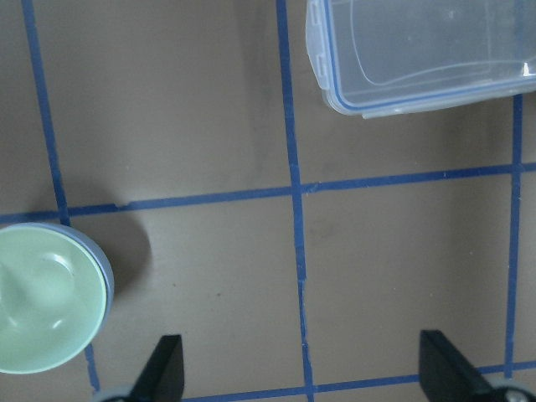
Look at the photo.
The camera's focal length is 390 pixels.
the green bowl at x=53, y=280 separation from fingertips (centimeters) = 35.5
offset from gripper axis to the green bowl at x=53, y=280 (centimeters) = 24.5 to the left, 5.6 down
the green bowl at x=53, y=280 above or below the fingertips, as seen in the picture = above
